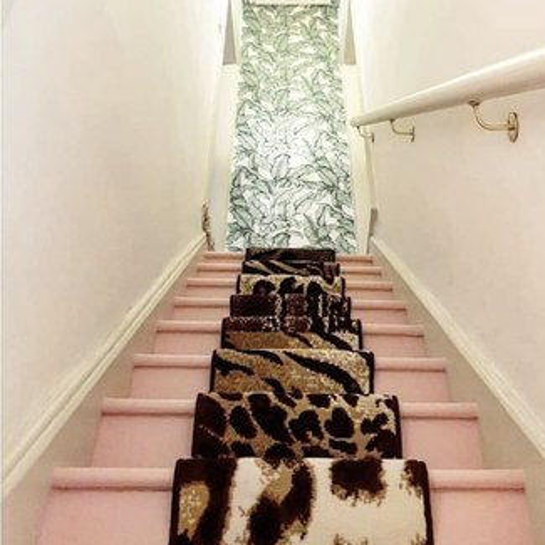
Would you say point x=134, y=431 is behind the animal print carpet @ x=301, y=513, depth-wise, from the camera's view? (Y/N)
Y
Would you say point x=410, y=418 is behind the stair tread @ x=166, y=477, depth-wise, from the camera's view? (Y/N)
Y
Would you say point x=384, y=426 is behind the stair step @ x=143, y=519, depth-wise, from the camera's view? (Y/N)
Y
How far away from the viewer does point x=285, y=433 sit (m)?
1.331 m
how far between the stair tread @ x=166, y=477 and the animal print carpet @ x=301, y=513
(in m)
0.223 m
